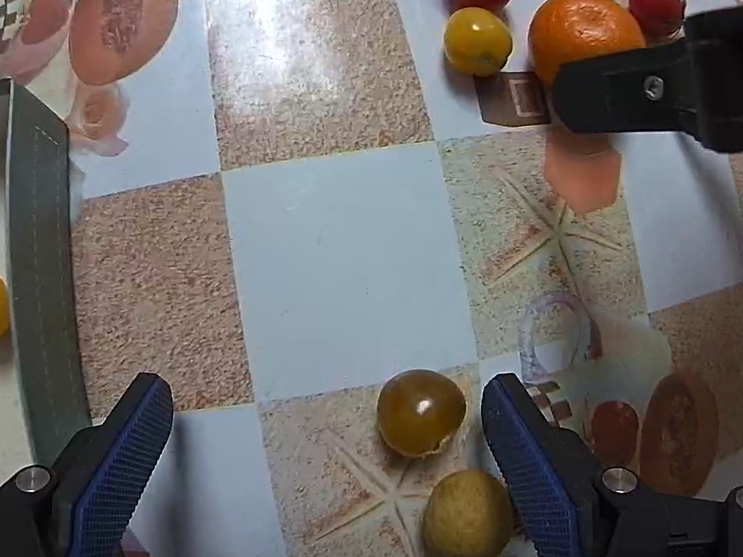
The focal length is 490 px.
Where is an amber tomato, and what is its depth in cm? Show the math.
Pixel: (419, 412)
Edges: (387, 447), (446, 376)
Apparent size = √((446 − 387)² + (447 − 376)²) = 92 px
Real size ≈ 2.3 cm
Depth = focal length × real size ÷ apparent size = 490 × 2.3 ÷ 92 = 12.2 cm
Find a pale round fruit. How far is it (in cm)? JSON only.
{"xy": [466, 515], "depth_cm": 10.9}
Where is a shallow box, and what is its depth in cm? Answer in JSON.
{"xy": [38, 254], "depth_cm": 11.6}
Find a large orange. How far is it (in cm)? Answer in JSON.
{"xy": [582, 31], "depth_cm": 12.1}
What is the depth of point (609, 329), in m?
0.137
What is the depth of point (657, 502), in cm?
6.3
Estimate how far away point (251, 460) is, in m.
0.129
